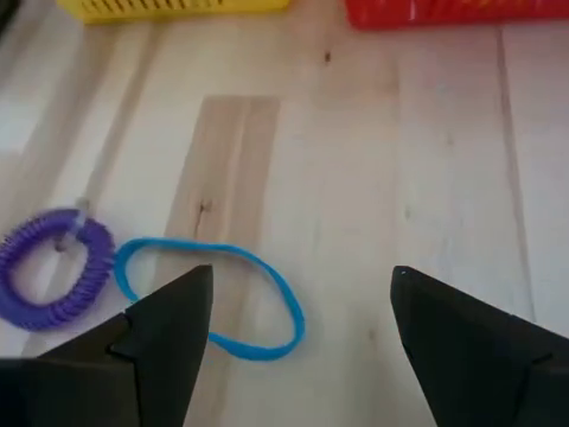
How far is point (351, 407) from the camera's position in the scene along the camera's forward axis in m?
0.12

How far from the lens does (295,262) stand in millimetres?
143

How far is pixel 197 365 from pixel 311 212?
7.7cm

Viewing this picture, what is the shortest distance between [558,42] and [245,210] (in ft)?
0.50

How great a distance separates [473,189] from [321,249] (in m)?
0.06

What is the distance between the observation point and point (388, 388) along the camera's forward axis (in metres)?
0.12

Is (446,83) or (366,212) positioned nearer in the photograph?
(366,212)

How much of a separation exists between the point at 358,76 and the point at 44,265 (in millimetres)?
157

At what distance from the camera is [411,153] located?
156mm

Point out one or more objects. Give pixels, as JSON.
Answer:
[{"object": "purple coiled ring", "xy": [49, 266]}]

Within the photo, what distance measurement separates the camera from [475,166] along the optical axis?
15.0 cm

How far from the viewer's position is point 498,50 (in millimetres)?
172

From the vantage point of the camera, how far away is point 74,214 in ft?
0.52

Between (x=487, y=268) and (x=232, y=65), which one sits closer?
(x=487, y=268)

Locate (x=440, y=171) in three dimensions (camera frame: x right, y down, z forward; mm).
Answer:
(60, -16, 151)

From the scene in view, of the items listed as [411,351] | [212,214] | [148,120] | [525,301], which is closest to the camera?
[411,351]

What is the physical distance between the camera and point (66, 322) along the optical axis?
0.452 ft

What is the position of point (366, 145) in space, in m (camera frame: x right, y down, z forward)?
(0.034, -0.028, 0.160)
